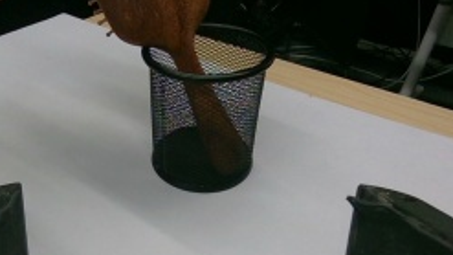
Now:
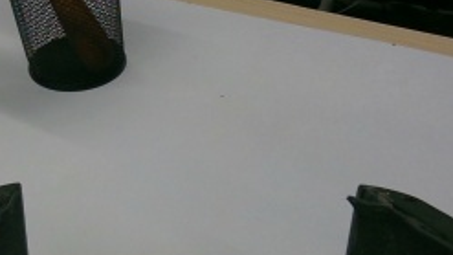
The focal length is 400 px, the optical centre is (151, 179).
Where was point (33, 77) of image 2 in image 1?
[157, 171]
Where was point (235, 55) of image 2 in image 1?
[368, 164]
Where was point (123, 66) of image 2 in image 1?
[250, 170]
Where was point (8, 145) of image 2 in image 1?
[133, 250]
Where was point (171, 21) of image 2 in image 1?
[292, 114]
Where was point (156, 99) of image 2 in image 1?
[286, 212]
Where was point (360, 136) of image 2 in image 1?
out of view
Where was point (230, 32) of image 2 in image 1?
[358, 133]
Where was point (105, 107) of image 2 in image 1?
[231, 214]
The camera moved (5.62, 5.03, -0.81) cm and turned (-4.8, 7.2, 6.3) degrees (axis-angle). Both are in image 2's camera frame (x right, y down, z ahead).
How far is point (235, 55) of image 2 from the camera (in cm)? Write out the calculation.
Same point in image 1: (368, 164)
Lens distortion: small
Corrected for the turn = (368, 164) rotated by (4.8, -7.2, -6.3) degrees = (304, 112)
Parallax in x = 304 - 235 = 69 px
Pixels from centre = 304 - 151 = 153 px
Depth = (focal length × move right - pixels from centre × move ahead) / parallax = (400 × 5.62 - 153 × (-0.81)) / 69 = (2248 - (-123.93)) / 69 = 2371.93 / 69 = 34.4 cm
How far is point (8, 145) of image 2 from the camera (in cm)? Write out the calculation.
Same point in image 1: (133, 250)
Lens distortion: small
Corrected for the turn = (133, 250) rotated by (4.8, -7.2, -6.3) degrees = (89, 221)
Parallax in x = 89 - 8 = 81 px
Pixels from centre = 89 - 151 = -62 px
Depth = (focal length × move right - pixels from centre × move ahead) / parallax = (400 × 5.62 - (-62) × (-0.81)) / 81 = (2248 - 50.22) / 81 = 2197.78 / 81 = 27.1 cm
